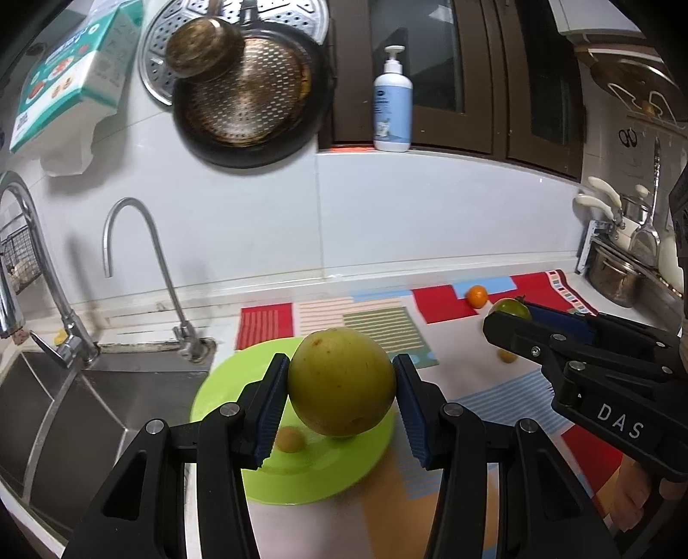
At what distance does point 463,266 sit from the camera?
0.470 metres

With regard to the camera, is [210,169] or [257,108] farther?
[210,169]

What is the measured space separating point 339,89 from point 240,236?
297 mm

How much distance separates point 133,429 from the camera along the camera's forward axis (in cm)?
24.2

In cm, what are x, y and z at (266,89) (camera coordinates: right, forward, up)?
(-9.1, 24.5, 24.8)

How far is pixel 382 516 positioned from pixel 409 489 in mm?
36

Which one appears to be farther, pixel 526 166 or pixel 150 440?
pixel 526 166

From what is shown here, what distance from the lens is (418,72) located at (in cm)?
34.7

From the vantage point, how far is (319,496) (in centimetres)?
17.2

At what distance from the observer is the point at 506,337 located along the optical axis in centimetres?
11.9

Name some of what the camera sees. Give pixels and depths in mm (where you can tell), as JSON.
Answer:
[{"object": "lotion bottle", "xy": [392, 103], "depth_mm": 319}, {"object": "steel sink", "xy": [52, 399]}, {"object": "small yellowish fruit", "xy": [288, 439], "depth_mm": 223}, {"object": "lime green plate", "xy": [240, 378]}, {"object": "large yellow-green pear", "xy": [341, 383], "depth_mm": 95}]

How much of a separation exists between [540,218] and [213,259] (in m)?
0.675

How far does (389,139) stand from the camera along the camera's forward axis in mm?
355

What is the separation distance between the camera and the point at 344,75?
33.3 centimetres

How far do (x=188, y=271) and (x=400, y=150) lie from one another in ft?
1.321

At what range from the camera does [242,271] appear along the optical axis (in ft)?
1.362

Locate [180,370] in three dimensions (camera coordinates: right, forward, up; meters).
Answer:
(-0.246, 0.340, -0.120)

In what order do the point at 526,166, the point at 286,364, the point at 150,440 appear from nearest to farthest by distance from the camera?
the point at 150,440 → the point at 286,364 → the point at 526,166
